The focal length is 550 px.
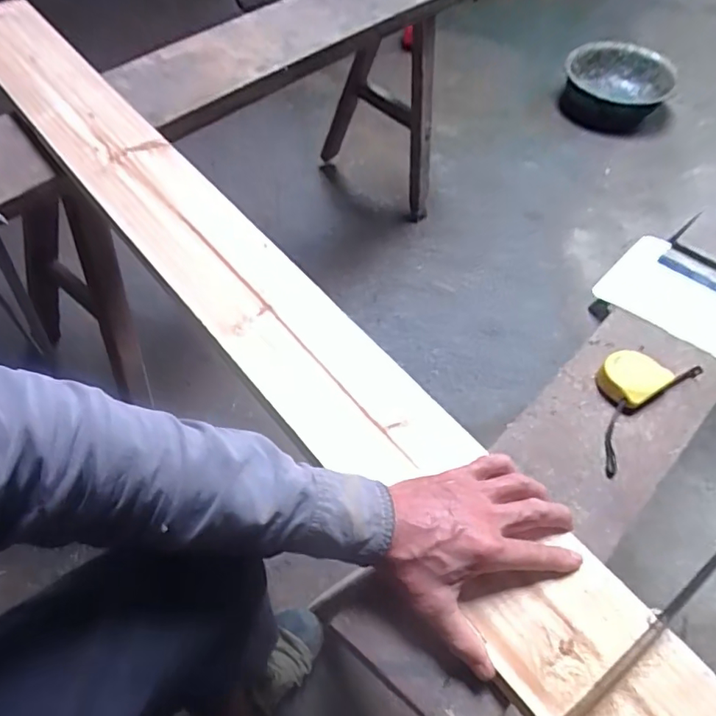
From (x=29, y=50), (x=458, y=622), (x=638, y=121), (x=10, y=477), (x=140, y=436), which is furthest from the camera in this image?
(x=638, y=121)

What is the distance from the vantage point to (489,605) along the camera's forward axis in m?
0.39

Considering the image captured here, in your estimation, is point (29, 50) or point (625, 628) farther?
point (29, 50)

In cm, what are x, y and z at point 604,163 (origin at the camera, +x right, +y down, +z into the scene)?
(68.8, -52.5, 180.1)

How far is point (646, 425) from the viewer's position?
55.6 cm

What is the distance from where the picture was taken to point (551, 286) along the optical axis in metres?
1.40

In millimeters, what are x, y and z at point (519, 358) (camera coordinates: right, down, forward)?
(336, 18, 1241)

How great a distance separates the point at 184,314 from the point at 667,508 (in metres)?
0.97

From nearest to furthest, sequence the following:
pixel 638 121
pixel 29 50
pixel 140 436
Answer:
pixel 140 436 → pixel 29 50 → pixel 638 121

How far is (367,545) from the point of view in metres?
0.37

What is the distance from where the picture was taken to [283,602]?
0.80 metres

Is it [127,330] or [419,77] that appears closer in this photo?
[127,330]

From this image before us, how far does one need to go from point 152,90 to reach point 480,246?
0.87m

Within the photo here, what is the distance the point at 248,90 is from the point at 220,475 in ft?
2.41

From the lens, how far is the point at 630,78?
2067mm

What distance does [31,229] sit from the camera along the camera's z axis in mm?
815

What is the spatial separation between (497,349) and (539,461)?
0.77 meters

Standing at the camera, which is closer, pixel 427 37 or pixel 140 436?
pixel 140 436

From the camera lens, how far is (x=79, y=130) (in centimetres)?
71.3

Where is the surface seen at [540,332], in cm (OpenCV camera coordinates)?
(39.0, -3.6, 129.2)

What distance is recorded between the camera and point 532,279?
4.660 feet

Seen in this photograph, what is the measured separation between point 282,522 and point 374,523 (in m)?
0.07

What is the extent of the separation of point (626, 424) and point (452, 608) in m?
0.28
